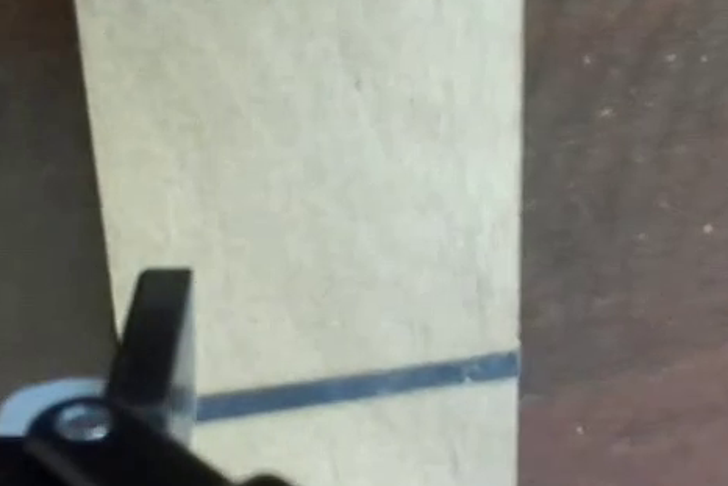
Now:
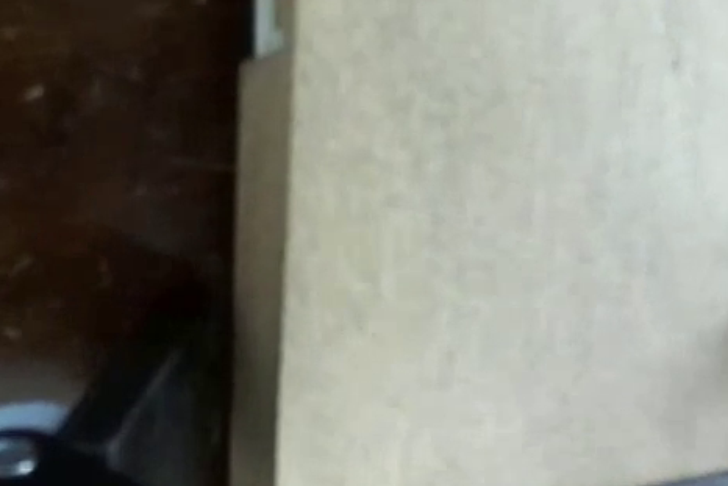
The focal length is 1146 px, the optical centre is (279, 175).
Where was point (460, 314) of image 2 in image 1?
[232, 246]
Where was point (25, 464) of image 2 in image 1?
on the gripper
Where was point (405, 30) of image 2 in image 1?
[168, 71]
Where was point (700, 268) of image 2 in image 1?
[410, 220]
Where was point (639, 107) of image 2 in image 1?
[343, 115]
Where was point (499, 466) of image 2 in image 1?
[277, 348]
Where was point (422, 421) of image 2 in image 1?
[216, 314]
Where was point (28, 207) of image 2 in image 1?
out of view
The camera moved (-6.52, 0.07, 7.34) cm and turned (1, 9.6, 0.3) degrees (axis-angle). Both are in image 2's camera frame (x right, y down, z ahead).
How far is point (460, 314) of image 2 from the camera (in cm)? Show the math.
Same point in image 1: (232, 246)
Lens distortion: small
Without the rotation = (232, 246) rotated by (-1, -9.6, -0.3) degrees = (37, 269)
Disparity in x = 37 − 460 = -423 px
Pixels from centre = 37 − 279 = -242 px
Depth = (focal length × move right − pixels from centre × move ahead) ÷ disparity = (1146 × (-6.52) − (-242) × 7.34) ÷ (-423) = (-7471.92 − (-1776.28)) ÷ (-423) = -5695.64 ÷ (-423) = 13.5 cm
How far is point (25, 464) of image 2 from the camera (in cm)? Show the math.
Same point in image 1: it moves with the camera, so can't triangulate
Depth ≈ 11.1 cm
